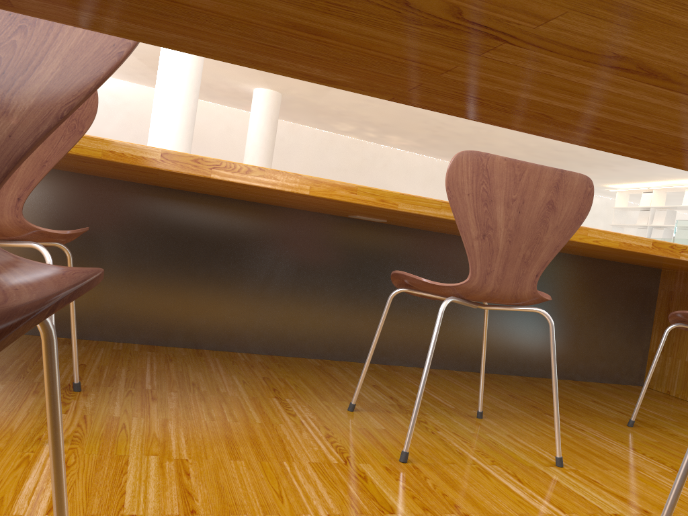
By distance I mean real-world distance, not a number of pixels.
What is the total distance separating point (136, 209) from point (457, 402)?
1.26 meters

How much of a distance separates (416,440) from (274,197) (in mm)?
803

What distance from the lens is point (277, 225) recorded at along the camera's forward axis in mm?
2212

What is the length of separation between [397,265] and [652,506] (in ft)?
4.28

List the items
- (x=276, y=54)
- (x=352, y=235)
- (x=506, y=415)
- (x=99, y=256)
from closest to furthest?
1. (x=276, y=54)
2. (x=506, y=415)
3. (x=99, y=256)
4. (x=352, y=235)

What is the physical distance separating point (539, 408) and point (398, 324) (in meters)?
0.63

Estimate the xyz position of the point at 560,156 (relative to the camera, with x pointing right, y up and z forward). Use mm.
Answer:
(3504, 1651, 9667)

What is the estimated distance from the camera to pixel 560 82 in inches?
13.9

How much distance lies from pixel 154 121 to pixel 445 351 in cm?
446

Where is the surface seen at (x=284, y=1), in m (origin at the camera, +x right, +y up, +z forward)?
(-0.03, 0.13, 0.29)

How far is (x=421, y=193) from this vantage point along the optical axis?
37.9ft

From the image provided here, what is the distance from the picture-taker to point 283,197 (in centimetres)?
169

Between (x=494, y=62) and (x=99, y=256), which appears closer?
(x=494, y=62)

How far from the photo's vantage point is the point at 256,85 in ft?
28.5

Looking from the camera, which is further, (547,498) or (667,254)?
(667,254)

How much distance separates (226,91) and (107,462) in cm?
891

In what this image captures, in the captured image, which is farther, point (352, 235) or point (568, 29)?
point (352, 235)

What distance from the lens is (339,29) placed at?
32 centimetres

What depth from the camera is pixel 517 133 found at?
29.2 ft

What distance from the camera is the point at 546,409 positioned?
79.1 inches

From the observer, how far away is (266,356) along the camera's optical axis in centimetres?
220

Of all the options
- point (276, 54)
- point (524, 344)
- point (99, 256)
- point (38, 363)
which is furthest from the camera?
point (524, 344)

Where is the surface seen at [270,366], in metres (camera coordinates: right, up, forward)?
(-0.25, -0.37, 2.04)
